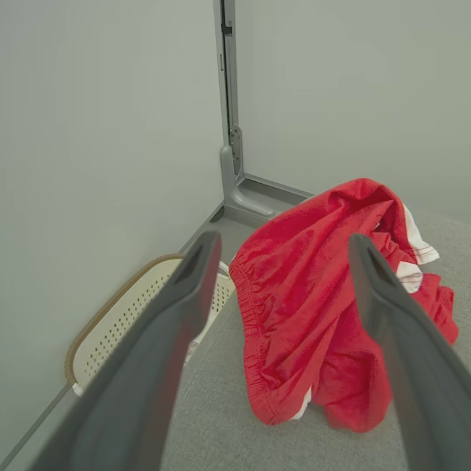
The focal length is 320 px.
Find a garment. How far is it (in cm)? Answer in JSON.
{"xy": [308, 307], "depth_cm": 25.2}
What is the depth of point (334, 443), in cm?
25.9
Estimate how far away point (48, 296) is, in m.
0.474
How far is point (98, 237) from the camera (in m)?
0.532
